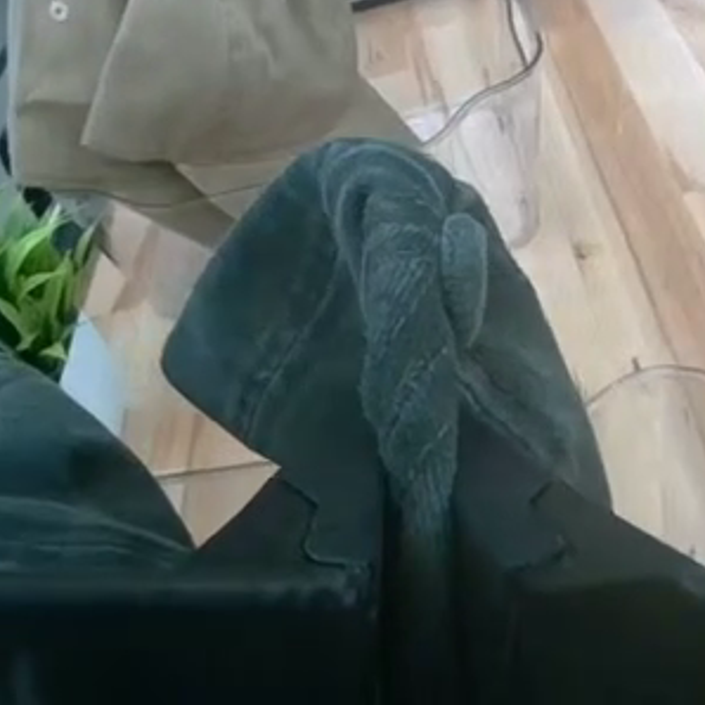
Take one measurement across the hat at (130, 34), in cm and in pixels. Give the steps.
Physical size ≈ 16.2 cm
Opposite edges: (10, 34), (353, 34)
Apparent size = 353 − 10 = 343 px
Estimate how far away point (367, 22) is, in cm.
62.9
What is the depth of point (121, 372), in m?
0.425
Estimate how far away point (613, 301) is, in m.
0.366
